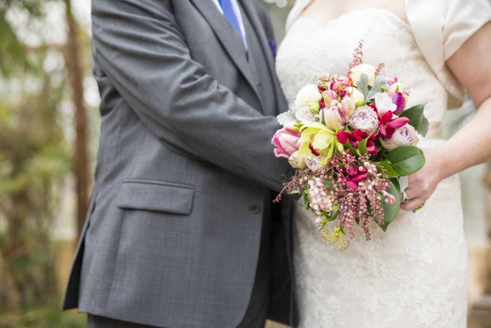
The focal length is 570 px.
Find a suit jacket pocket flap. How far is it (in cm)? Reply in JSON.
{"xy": [156, 197], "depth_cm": 128.8}
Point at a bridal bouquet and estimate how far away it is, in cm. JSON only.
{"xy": [351, 149], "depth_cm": 110.3}
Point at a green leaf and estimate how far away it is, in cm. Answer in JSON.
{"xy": [389, 208], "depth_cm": 111.2}
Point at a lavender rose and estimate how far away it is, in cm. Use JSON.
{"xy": [401, 138], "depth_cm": 110.2}
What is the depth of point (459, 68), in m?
1.300
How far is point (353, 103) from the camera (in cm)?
110.3
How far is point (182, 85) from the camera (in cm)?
125.4
